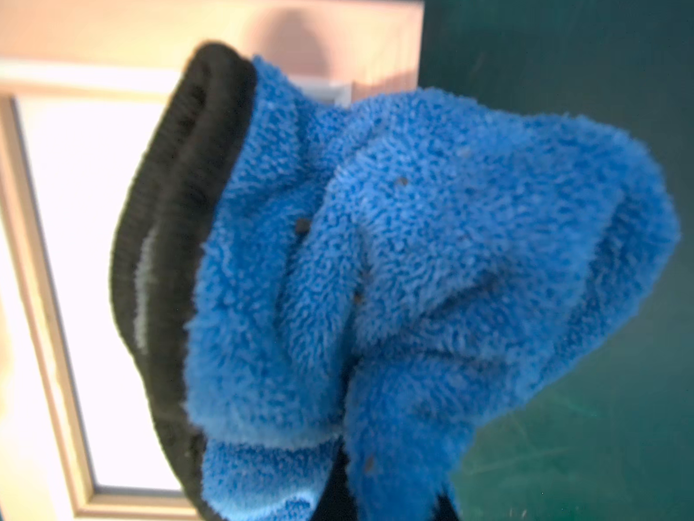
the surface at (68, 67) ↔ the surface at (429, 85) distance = 11.3 centimeters.
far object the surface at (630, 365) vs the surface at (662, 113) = The surface at (630, 365).
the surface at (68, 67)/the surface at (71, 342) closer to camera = The surface at (68, 67).
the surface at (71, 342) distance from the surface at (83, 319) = 1.2 centimeters.
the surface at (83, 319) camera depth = 12.3 centimeters.
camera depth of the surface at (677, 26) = 8.1 centimeters.
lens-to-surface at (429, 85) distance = 9.2 centimeters.
